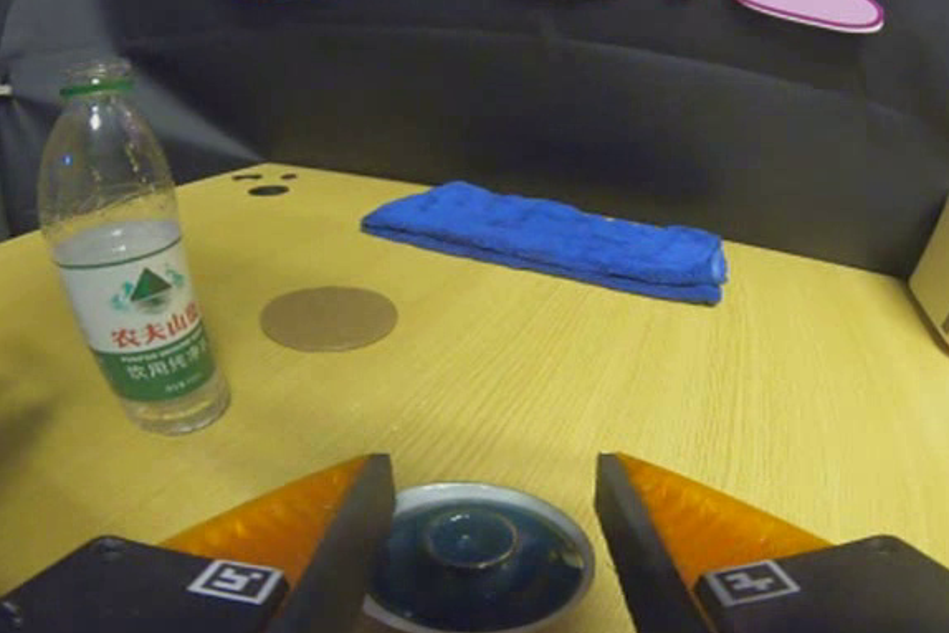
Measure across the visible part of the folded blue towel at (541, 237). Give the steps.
Physical size ≈ 36.3 cm
Opposite edges: (380, 206), (726, 273)
Size in the image = √((726 - 380)² + (273 - 206)²) = 352 px
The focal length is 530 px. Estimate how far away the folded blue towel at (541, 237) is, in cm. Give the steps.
Distance from the camera = focal length × physical size / size in the image = 530 × 36.3 / 352 = 54.7 cm
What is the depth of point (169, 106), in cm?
63.8
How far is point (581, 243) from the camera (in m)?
0.516
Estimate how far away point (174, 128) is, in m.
0.652
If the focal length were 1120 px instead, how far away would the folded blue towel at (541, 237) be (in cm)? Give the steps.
Distance from the camera = focal length × physical size / size in the image = 1120 × 36.3 / 352 = 115.5 cm
